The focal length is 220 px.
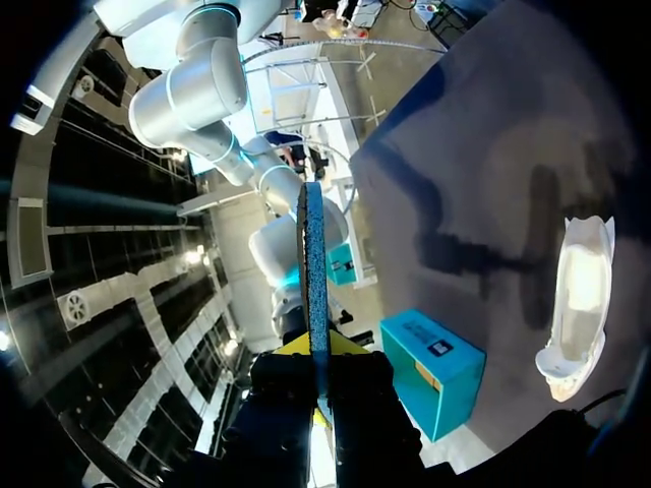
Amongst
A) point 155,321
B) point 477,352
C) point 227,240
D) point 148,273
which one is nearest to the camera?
point 477,352

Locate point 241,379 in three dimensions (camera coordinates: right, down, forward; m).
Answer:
(-3.330, 5.284, 7.083)

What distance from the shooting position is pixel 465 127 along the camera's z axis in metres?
0.293

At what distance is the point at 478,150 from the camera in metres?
0.287

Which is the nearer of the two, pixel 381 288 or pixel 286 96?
pixel 381 288

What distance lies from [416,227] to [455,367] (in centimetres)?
39.4

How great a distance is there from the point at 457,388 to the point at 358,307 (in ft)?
14.280

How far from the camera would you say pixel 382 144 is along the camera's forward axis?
618 mm

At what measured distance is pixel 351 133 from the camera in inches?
97.65

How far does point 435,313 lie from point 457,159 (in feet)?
1.442

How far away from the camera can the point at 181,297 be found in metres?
5.596

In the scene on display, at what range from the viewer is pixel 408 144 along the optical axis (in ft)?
1.621

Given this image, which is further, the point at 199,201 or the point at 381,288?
the point at 199,201

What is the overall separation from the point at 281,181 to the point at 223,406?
7.912 meters

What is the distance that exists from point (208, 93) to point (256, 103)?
10.784 feet

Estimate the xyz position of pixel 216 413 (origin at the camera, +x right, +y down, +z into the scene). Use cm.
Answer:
(-335.0, 510.5, 459.0)

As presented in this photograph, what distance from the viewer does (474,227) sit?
0.358 meters

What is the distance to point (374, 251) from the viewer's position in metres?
0.948

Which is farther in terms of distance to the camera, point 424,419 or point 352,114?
point 352,114

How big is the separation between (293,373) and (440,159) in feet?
1.604

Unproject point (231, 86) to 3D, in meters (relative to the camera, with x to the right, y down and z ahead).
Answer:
(-0.121, -0.212, 0.202)

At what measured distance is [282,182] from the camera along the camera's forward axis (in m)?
0.441

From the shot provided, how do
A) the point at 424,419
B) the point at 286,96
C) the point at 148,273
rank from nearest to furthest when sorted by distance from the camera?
the point at 424,419 → the point at 286,96 → the point at 148,273
